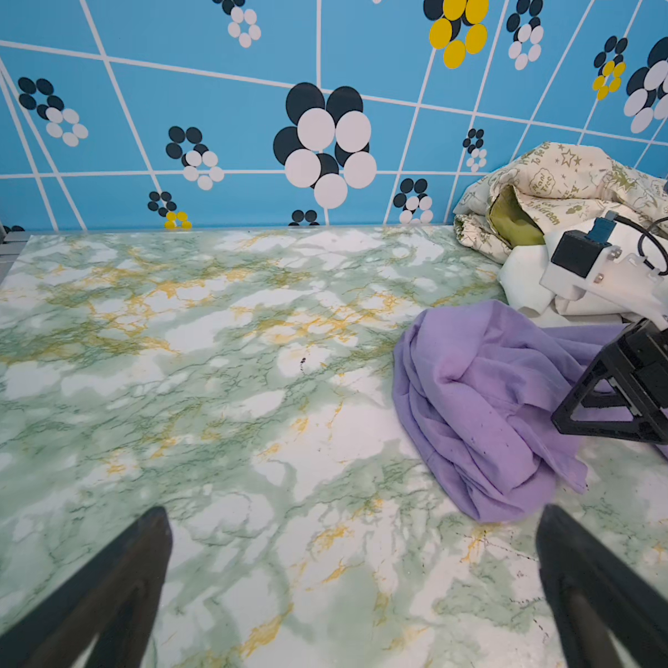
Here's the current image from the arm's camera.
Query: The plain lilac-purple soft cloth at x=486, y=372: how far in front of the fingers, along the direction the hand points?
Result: 0.216 metres forward.
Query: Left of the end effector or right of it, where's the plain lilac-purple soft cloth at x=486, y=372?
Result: My answer: right.
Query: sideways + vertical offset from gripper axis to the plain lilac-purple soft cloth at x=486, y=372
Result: Move the gripper 0.127 metres right and 0.109 metres down.
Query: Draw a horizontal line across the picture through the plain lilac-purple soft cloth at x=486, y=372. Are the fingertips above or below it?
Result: The fingertips appear below the plain lilac-purple soft cloth at x=486, y=372 in the picture.
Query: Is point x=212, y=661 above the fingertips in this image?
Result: No.
